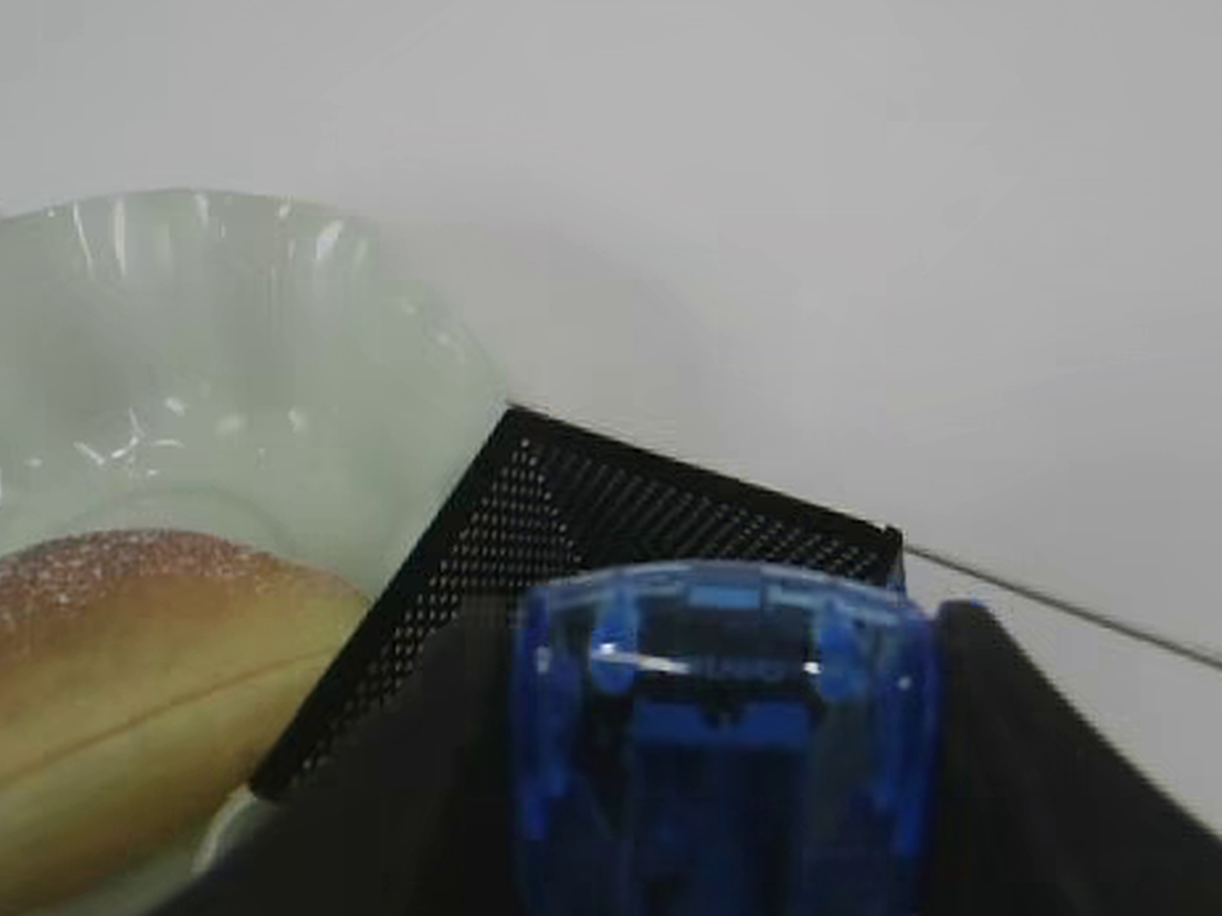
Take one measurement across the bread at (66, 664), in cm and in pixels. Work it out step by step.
Physical size ≈ 6.9 cm
Edge pixels: (12, 555), (159, 850)
Size in pixels = √((159 − 12)² + (850 − 555)²) = 330 px
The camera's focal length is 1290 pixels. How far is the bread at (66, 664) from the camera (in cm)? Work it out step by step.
Distance from the camera = focal length × physical size / size in pixels = 1290 × 6.9 / 330 = 27.0 cm
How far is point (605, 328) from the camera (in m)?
0.373
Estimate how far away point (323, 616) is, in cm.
27.9
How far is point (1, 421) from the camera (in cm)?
35.8
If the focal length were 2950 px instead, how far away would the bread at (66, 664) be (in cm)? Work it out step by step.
Distance from the camera = focal length × physical size / size in pixels = 2950 × 6.9 / 330 = 61.7 cm
